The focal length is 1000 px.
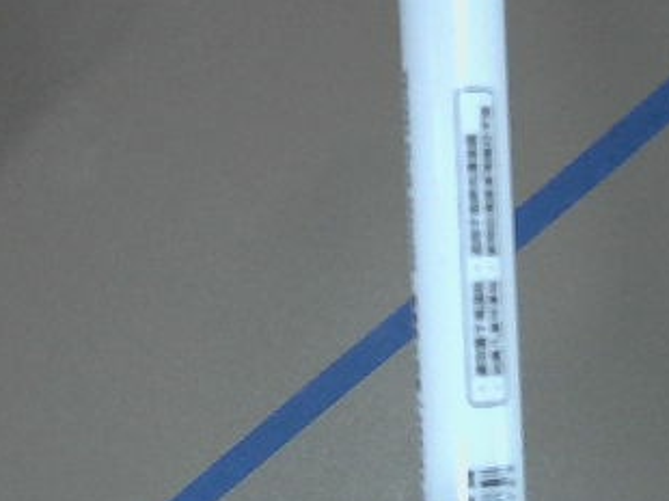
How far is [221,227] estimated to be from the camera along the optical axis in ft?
0.83

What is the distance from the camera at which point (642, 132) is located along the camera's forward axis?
25.2cm

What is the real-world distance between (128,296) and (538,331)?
11.1cm

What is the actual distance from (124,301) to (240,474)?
0.06 meters

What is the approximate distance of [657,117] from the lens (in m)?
0.25

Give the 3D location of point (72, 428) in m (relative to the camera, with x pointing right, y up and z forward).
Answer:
(-0.070, -0.048, 0.275)

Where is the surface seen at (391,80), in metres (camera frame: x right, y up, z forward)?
(0.014, 0.041, 0.240)

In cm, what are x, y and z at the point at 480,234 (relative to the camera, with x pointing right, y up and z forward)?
(1.9, 0.2, 13.1)

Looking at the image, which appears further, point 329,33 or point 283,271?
point 283,271

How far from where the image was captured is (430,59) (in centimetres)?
13.1

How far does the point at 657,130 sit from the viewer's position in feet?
0.83

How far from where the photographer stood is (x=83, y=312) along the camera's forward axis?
25.9 cm

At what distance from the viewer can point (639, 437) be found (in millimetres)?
298

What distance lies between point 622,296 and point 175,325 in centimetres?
12.2

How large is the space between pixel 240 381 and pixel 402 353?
0.04 m

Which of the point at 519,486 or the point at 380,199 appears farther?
the point at 380,199

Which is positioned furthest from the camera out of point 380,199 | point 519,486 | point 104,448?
point 104,448

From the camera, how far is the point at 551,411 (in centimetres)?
29.0

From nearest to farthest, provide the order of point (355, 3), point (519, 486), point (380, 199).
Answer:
point (519, 486), point (355, 3), point (380, 199)

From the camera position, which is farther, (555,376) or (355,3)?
(555,376)

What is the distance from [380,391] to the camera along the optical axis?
11.03 inches

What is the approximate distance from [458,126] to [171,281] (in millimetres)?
142
